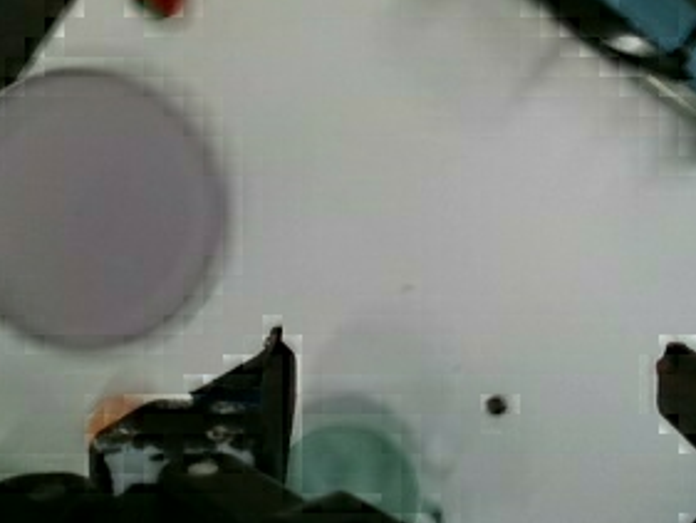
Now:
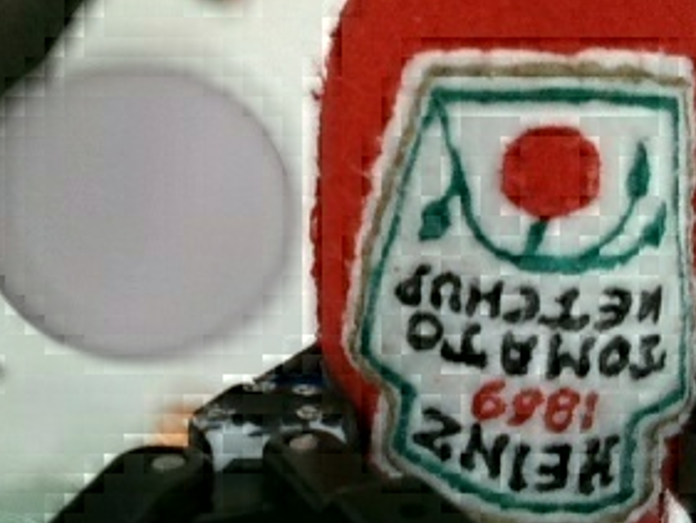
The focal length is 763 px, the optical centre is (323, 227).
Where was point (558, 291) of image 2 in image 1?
out of view
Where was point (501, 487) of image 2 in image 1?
out of view
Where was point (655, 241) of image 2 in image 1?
out of view
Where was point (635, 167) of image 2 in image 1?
out of view
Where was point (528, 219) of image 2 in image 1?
out of view
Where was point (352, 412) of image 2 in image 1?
on the gripper
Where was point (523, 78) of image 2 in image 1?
out of view
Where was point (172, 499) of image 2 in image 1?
on the gripper
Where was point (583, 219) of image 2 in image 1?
out of view
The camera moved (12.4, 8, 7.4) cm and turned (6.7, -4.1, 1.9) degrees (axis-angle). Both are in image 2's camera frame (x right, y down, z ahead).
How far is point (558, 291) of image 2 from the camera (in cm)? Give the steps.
In image 1: out of view, so can't triangulate
Estimated depth ≈ 10.8 cm
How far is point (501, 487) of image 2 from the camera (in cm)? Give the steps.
In image 1: out of view, so can't triangulate
Estimated depth ≈ 11.2 cm
